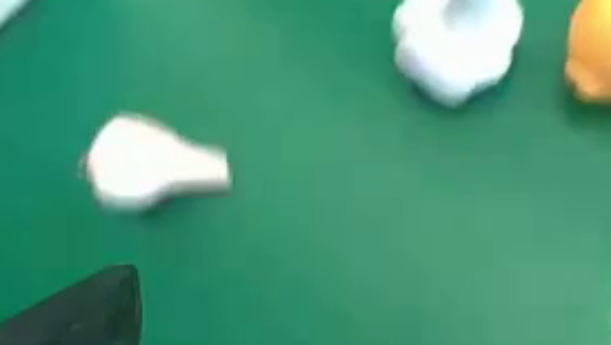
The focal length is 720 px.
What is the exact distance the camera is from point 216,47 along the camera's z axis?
38.6 cm

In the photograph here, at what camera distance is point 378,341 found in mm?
304

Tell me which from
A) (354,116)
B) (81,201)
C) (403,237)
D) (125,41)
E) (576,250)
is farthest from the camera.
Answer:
(125,41)

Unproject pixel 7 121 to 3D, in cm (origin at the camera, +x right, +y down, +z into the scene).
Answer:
(-16.9, -2.9, 41.2)

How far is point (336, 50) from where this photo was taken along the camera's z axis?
0.363 meters

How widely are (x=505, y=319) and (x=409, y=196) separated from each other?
0.068m

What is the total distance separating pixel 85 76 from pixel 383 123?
0.576ft

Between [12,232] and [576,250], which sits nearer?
[576,250]

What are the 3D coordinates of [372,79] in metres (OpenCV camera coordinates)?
(0.032, -0.045, 0.351)

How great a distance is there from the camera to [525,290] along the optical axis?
0.294 meters

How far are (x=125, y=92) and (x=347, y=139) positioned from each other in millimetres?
131

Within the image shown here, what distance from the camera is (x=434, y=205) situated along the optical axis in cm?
31.8

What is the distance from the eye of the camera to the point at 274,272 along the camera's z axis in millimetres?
329

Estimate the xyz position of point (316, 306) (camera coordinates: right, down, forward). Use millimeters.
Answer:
(5, 59, 318)

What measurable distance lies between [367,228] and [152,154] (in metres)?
0.106

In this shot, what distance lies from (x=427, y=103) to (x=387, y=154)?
0.031m

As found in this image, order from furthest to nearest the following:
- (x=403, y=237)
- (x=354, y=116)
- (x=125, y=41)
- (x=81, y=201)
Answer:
(x=125, y=41)
(x=81, y=201)
(x=354, y=116)
(x=403, y=237)

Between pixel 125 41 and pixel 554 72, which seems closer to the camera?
pixel 554 72

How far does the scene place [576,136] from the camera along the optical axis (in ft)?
1.020

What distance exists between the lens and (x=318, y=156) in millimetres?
344

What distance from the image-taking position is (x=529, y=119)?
0.320m

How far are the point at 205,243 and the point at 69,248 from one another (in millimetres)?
75

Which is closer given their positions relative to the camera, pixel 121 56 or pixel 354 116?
pixel 354 116
